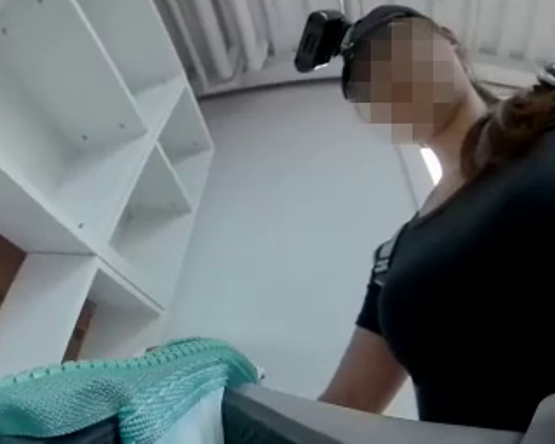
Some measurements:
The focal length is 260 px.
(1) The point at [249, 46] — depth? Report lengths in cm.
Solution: 122.6
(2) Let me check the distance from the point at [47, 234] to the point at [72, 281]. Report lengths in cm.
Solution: 9.3
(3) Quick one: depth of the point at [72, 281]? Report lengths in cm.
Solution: 33.8
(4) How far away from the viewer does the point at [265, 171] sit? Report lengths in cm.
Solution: 118.3
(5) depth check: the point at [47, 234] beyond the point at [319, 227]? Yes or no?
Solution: no
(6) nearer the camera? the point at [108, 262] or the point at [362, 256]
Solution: point at [108, 262]
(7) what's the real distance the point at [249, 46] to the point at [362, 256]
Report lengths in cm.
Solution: 109.8
